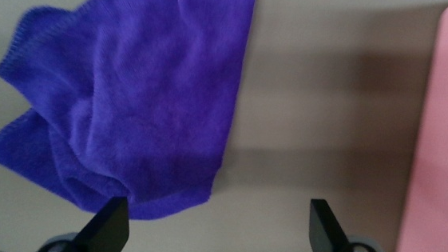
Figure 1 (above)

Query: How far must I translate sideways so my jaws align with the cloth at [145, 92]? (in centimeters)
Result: Left by 5.4cm
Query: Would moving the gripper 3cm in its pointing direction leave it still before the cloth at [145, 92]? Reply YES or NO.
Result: YES
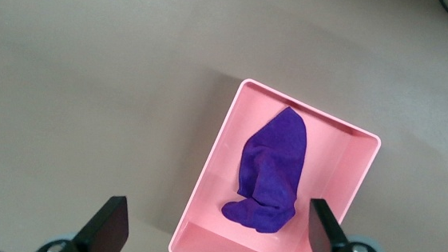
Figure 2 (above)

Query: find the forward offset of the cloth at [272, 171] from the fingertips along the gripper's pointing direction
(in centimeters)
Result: 37.5cm
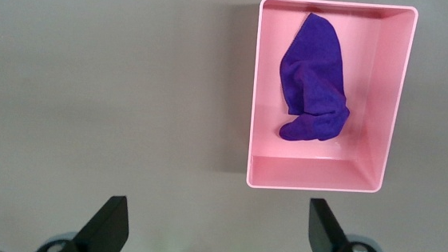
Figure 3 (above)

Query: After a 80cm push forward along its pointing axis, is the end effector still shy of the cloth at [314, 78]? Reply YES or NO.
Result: NO
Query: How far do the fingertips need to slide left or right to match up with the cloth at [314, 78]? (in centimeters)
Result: Right by 14.3cm
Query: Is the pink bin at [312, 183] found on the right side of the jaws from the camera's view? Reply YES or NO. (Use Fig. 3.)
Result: YES
